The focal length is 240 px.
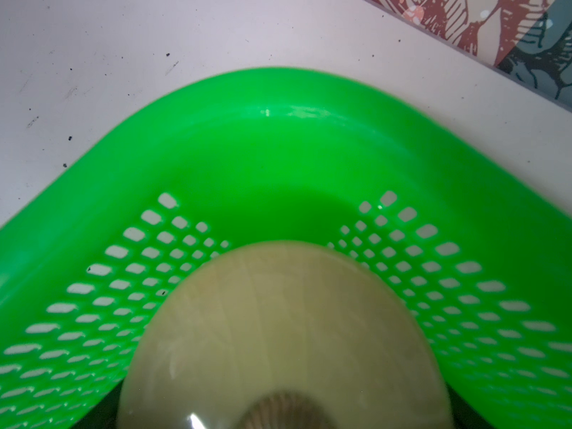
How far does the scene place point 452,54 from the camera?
188 mm

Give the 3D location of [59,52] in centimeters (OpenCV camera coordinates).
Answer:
(-18.8, -12.5, 19.3)

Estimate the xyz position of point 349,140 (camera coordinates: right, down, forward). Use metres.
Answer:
(0.019, -0.021, 0.072)

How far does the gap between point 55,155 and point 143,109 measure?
168mm

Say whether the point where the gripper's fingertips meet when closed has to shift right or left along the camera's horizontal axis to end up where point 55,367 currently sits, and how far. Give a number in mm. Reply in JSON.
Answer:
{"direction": "left", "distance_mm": 76}

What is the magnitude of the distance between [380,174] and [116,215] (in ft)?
0.260

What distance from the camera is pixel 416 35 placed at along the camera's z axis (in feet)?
0.633

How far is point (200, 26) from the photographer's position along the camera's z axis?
0.198m

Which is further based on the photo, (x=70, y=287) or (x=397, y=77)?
(x=397, y=77)

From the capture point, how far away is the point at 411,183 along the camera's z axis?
73mm

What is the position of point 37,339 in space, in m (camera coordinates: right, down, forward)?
(-0.073, 0.034, 0.069)

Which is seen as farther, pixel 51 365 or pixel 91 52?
pixel 91 52

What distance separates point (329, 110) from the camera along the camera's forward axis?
68 millimetres

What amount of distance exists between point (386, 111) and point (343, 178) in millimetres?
25

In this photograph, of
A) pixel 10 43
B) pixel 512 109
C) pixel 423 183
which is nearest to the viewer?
pixel 423 183

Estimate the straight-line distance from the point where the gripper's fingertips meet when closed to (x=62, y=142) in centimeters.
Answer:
20.5

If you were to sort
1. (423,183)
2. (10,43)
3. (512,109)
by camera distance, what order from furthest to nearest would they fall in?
(10,43) > (512,109) > (423,183)

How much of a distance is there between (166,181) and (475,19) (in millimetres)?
269

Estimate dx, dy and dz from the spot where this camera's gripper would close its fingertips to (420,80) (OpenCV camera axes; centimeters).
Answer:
(10.2, -14.4, 8.7)

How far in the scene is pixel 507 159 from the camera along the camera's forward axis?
167 mm

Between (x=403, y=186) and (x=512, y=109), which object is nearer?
(x=403, y=186)

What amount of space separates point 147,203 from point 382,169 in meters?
0.072

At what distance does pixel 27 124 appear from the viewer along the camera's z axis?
0.578 feet

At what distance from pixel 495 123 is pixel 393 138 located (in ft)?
0.536

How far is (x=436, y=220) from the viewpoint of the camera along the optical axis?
75mm

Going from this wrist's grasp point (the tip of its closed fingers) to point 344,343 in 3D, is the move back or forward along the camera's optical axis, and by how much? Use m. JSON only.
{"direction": "back", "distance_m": 0.048}

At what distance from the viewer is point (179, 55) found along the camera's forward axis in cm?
19.0
